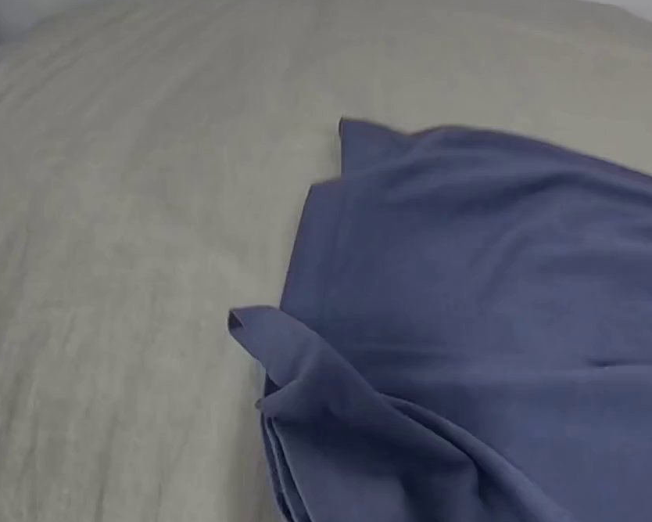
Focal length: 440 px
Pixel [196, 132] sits 0.332m from the camera.
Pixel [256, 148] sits 0.308m from the camera.
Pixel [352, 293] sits 0.214m from the camera.
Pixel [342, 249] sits 0.232m from the camera.
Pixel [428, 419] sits 0.160m from the camera.
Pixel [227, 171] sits 0.293m from the camera.
